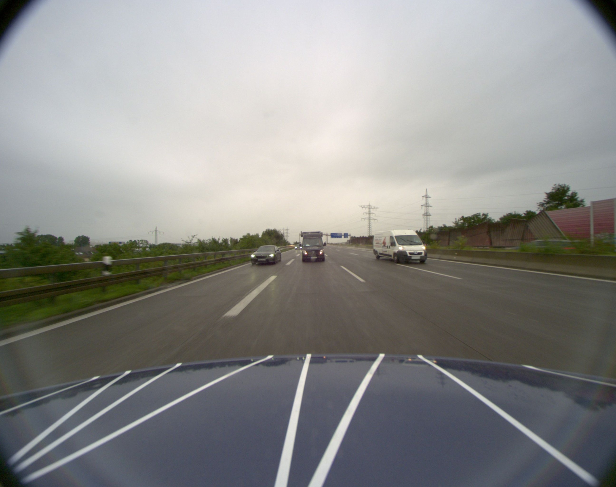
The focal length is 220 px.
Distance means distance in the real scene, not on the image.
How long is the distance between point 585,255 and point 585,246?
428 millimetres

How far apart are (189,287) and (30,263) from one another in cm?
999

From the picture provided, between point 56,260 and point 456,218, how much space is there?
66811mm

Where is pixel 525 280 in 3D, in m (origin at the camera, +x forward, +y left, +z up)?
(8.48, -8.49, -1.34)

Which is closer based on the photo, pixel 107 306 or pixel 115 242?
pixel 107 306

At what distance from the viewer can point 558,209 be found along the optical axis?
106 ft

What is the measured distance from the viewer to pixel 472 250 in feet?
49.1

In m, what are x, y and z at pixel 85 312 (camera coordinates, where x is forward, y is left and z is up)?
(5.46, 5.65, -1.67)

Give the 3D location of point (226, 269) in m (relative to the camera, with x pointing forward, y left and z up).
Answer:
(14.78, 5.64, -1.59)

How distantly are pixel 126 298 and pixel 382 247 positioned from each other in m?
16.3

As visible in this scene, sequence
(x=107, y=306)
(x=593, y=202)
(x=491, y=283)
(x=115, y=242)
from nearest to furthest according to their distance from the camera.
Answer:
(x=107, y=306)
(x=491, y=283)
(x=593, y=202)
(x=115, y=242)

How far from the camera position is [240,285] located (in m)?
9.02

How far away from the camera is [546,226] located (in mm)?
29429

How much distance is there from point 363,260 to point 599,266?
12.6 m

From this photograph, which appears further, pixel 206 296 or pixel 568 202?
pixel 568 202

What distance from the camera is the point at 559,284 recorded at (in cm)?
752

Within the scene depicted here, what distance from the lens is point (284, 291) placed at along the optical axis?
7.74 meters

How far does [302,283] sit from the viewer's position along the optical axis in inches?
356

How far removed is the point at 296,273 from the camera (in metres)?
12.1

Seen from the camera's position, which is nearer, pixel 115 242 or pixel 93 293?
pixel 93 293

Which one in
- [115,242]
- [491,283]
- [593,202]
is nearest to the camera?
[491,283]

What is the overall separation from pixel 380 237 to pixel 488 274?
356 inches

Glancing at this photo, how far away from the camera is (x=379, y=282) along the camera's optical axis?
885 centimetres
